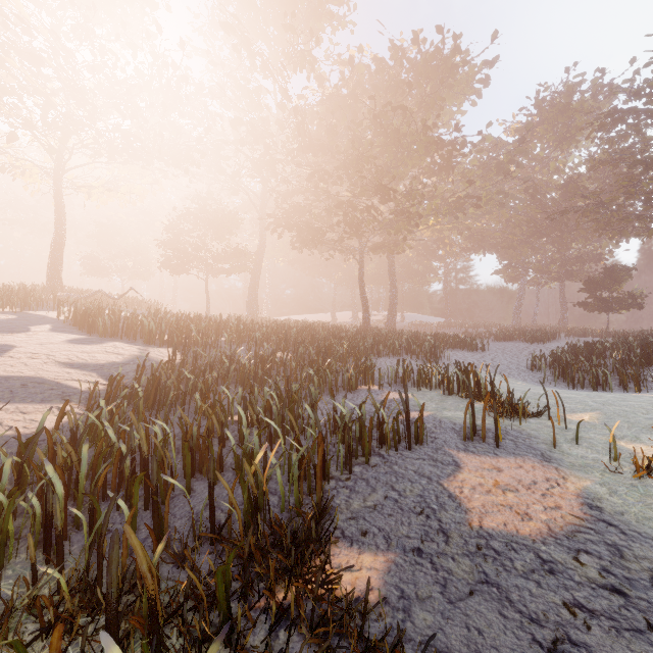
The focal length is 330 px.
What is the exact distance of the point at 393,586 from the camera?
323cm

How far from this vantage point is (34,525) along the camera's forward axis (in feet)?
12.7

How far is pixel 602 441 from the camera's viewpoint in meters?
6.68

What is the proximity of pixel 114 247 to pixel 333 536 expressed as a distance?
192 ft

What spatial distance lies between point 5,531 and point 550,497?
675 centimetres

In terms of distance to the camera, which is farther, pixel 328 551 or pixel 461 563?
pixel 461 563

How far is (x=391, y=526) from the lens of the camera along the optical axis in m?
4.15

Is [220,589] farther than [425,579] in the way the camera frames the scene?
No

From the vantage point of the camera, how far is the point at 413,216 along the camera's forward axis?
3000 cm

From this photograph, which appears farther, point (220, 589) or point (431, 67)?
point (431, 67)

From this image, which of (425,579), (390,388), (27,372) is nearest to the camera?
(425,579)

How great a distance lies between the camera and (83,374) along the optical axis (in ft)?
32.4

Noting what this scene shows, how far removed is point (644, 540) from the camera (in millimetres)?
3746

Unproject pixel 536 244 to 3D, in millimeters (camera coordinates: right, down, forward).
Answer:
(32972, -12916, 51344)

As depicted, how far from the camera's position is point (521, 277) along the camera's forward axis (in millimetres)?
51938

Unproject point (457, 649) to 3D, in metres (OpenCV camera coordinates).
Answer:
(1.04, 2.56, 2.59)

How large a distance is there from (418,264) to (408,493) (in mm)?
66889

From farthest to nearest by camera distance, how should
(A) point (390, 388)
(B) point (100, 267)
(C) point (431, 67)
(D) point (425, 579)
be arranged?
(B) point (100, 267) > (C) point (431, 67) > (A) point (390, 388) > (D) point (425, 579)

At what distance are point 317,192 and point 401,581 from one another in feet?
100

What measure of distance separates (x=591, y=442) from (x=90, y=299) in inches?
1191

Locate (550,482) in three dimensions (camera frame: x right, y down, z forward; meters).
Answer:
(3.52, 2.44, 5.12)

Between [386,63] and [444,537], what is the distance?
45.1m

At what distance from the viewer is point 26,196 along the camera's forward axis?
66938 mm
